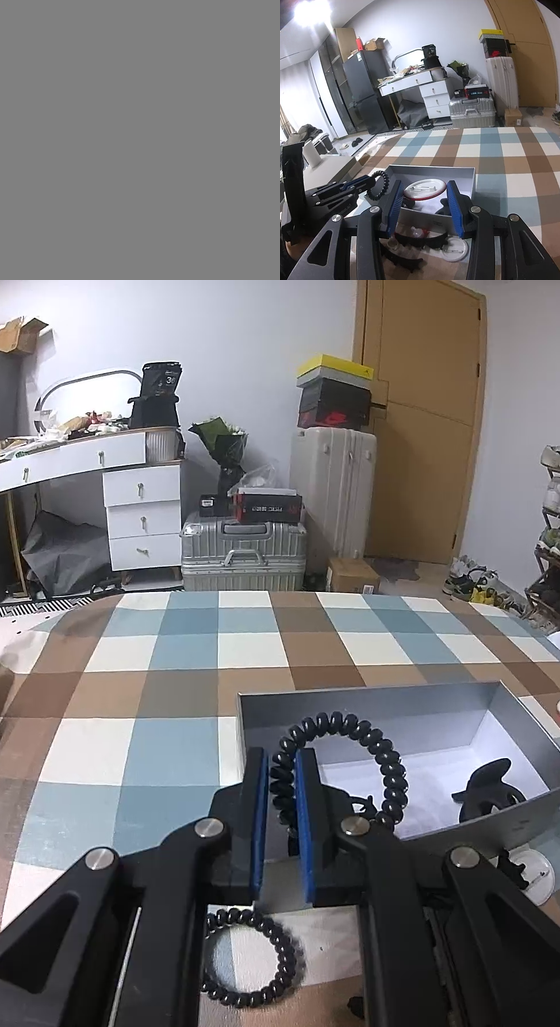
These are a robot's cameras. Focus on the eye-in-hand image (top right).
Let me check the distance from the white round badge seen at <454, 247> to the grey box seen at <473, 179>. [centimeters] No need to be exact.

11

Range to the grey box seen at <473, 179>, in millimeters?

180

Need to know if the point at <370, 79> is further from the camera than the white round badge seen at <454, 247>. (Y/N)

Y

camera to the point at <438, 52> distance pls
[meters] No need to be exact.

1.61

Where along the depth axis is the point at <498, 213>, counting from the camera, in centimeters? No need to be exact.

17

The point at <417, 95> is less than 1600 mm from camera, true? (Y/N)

N

